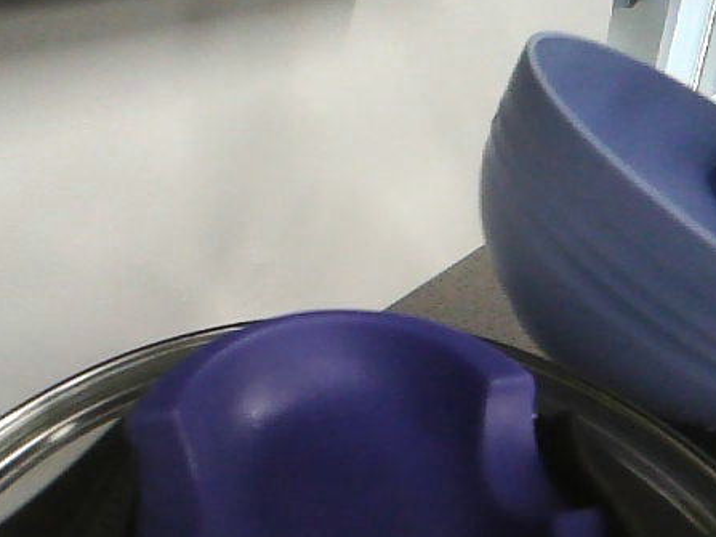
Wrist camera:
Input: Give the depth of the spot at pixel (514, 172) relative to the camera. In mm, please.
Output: 226
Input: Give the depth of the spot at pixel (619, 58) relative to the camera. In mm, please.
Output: 305
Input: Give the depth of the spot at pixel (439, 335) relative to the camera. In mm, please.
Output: 114
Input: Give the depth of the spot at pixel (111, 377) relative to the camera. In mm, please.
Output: 180
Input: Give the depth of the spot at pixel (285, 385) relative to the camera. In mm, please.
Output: 111
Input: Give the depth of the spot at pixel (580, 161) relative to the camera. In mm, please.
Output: 205
